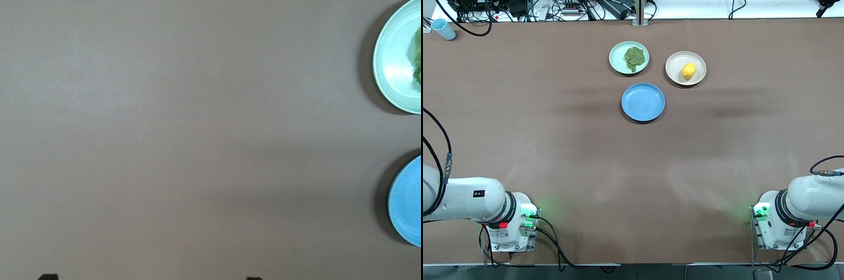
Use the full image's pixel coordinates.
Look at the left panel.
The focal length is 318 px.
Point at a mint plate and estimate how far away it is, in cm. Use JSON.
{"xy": [397, 54], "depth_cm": 55.2}
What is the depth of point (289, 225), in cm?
62.3
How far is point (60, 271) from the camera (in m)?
0.660
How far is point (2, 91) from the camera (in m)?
0.595
